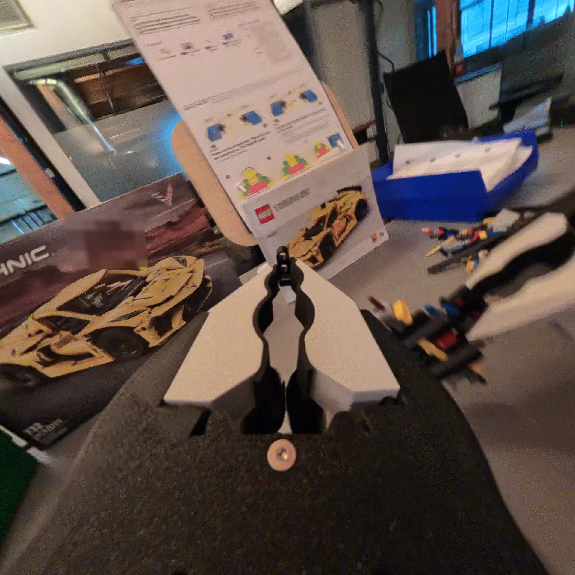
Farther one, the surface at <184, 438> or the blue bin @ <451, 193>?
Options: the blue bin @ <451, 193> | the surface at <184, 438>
the blue bin @ <451, 193>

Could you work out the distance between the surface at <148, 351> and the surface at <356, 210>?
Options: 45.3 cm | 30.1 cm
45.3 cm

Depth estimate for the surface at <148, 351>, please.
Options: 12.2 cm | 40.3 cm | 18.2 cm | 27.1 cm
40.3 cm

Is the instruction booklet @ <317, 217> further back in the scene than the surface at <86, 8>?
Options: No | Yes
No

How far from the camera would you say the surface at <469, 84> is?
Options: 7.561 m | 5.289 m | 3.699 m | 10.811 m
3.699 m

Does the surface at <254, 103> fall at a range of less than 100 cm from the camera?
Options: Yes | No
Yes

